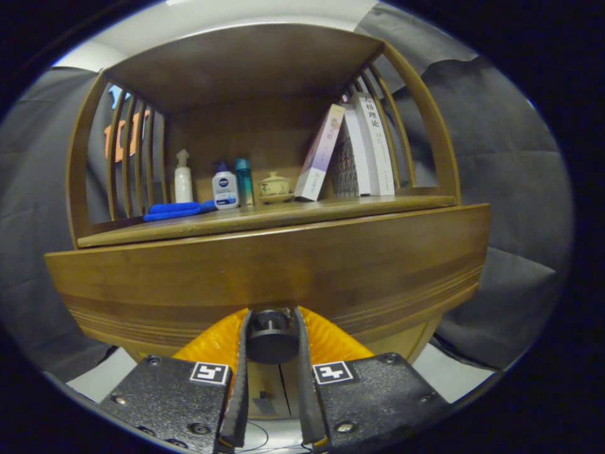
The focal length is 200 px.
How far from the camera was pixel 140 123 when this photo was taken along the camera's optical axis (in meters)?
0.29

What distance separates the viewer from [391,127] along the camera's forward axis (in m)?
0.34

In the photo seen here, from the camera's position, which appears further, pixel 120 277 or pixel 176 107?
pixel 176 107

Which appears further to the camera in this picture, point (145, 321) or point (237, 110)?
point (237, 110)

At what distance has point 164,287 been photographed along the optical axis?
0.14 m

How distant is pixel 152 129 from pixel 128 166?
168 millimetres

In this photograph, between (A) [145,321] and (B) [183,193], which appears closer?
(A) [145,321]

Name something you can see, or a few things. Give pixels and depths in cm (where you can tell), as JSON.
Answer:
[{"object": "wooden countertop", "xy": [270, 217]}, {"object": "white pump bottle", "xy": [183, 178], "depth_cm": 43.0}, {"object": "blue cloth", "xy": [177, 210], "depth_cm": 35.3}, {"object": "teal bottle", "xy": [244, 181], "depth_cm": 48.6}, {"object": "small lidded cup", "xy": [274, 186], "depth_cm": 45.1}, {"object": "dark round knob", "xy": [271, 337]}]

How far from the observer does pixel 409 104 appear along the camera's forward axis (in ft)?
2.13

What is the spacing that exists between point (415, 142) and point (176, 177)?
0.95 metres

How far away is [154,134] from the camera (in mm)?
385

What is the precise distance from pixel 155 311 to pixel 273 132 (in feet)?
1.77

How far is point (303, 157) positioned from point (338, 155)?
112 mm

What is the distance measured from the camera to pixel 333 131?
1.155ft

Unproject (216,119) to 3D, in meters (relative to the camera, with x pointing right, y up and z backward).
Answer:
(-0.230, 0.353, -0.458)

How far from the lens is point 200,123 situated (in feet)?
1.48

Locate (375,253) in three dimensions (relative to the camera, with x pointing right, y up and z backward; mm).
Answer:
(66, -26, -171)

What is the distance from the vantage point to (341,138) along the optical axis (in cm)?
40.8
